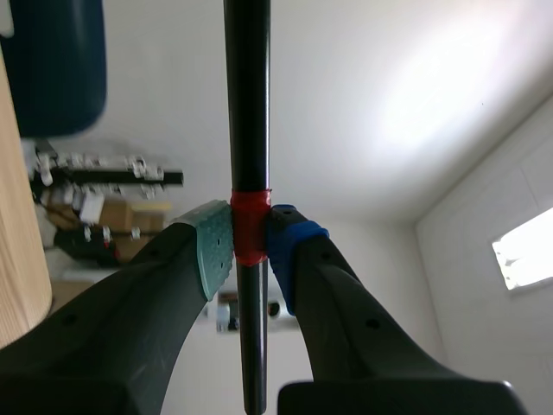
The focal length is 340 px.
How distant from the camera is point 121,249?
91.48 inches

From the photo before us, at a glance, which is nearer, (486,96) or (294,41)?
(294,41)

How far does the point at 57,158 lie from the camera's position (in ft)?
5.749

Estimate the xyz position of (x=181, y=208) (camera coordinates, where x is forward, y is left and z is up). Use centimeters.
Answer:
(247.0, 73.6, -2.3)

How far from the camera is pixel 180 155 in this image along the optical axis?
1.908 m

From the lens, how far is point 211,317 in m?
2.429

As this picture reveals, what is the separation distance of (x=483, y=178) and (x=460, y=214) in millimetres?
331

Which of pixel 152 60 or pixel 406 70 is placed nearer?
pixel 152 60

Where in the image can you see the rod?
[248,96]

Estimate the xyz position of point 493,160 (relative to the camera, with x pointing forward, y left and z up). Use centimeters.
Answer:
(199.1, -126.2, 27.0)

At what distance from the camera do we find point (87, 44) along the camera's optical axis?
0.592 meters

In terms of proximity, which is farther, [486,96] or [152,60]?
[486,96]

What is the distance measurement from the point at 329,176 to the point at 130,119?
1.201m

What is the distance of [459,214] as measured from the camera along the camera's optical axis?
2.319m

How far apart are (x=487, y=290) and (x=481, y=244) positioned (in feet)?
0.917

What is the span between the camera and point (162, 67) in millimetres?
1378

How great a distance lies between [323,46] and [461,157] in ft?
4.057

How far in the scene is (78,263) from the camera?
2250 millimetres
